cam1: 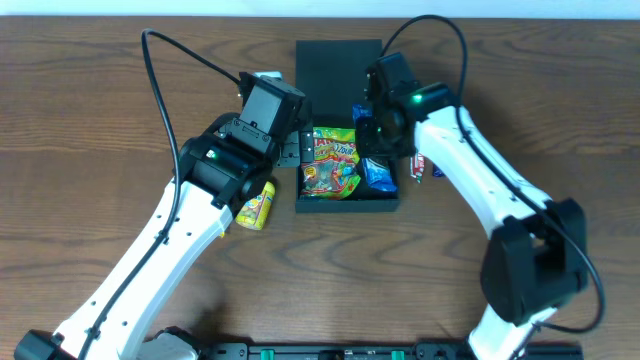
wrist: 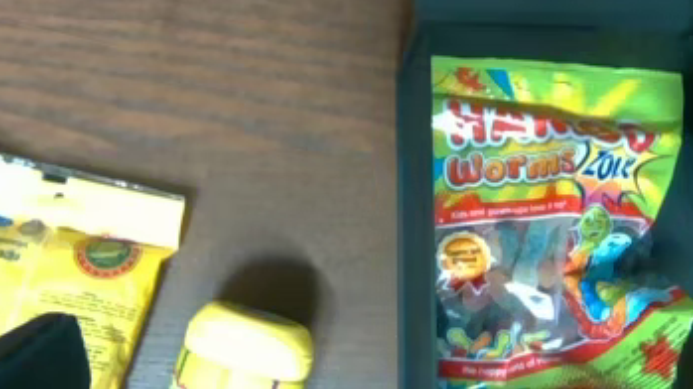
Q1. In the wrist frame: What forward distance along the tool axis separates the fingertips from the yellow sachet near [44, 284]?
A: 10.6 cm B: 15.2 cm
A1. B

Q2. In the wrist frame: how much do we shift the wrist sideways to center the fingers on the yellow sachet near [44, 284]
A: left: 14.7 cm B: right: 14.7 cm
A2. A

